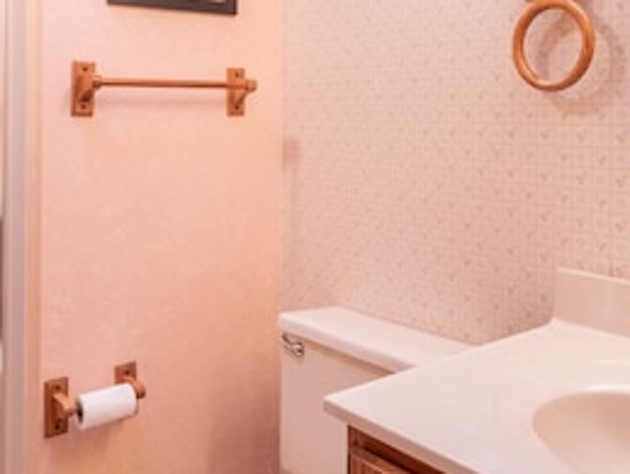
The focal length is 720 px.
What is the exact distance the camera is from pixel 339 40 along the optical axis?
1.76 metres

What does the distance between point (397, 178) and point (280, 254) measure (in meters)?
0.52

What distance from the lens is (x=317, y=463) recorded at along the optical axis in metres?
1.66

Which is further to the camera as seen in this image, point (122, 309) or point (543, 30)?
point (122, 309)

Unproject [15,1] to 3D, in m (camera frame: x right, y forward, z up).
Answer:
(-0.72, 1.67, 0.57)

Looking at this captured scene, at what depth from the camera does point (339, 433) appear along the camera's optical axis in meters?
1.58

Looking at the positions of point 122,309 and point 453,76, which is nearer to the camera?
point 453,76

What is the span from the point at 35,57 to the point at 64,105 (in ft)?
0.46

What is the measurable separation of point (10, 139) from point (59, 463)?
75 centimetres

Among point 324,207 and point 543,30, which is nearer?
point 543,30

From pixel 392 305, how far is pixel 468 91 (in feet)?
1.77

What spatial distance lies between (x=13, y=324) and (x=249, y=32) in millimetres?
932

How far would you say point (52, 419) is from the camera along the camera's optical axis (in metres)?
1.73

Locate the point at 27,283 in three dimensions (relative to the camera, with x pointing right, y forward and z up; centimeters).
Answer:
(-67, 176, -9)

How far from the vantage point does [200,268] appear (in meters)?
1.91

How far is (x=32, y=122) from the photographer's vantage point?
1.67 metres

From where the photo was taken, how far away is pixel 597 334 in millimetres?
1266

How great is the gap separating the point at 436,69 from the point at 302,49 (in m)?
0.50

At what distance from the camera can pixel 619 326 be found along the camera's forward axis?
1.25m

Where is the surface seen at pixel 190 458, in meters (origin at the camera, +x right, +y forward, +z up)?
(-0.31, 1.98, -0.54)

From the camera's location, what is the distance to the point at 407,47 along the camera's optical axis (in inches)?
62.0
